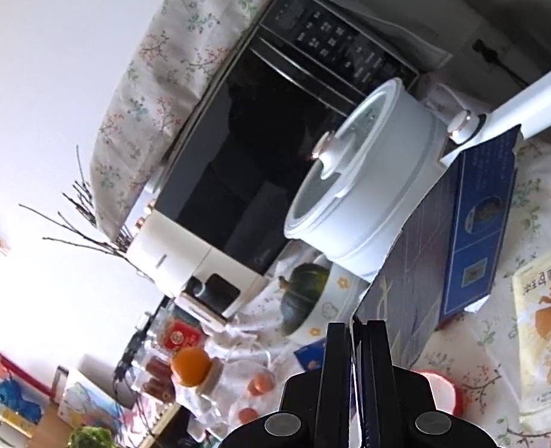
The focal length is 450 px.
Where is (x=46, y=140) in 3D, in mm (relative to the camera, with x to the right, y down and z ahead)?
(-654, -224, 1137)

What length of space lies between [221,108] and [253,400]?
1.844 ft

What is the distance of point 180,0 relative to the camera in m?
0.600

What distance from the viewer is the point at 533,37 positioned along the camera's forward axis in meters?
0.611

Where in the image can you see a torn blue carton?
(461, 241)

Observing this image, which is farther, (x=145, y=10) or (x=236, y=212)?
(x=145, y=10)

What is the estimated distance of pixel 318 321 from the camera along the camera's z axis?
2.039 ft

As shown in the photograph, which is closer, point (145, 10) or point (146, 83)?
point (146, 83)

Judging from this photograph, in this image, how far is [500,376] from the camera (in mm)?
327

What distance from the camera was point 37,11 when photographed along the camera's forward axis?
38.44 inches

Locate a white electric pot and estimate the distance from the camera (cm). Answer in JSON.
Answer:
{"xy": [370, 192], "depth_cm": 44.6}

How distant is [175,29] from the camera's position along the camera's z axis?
62.2 cm

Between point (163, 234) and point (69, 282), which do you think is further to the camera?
point (69, 282)

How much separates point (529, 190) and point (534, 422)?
0.272 metres

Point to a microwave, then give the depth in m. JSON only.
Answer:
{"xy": [262, 143], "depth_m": 0.705}

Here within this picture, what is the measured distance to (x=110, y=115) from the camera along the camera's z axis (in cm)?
70.9

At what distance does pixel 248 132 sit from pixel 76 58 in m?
0.638

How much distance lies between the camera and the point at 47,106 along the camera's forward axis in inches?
42.99

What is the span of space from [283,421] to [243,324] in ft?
2.897

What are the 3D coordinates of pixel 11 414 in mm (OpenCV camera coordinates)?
(-1206, 825, 1621)
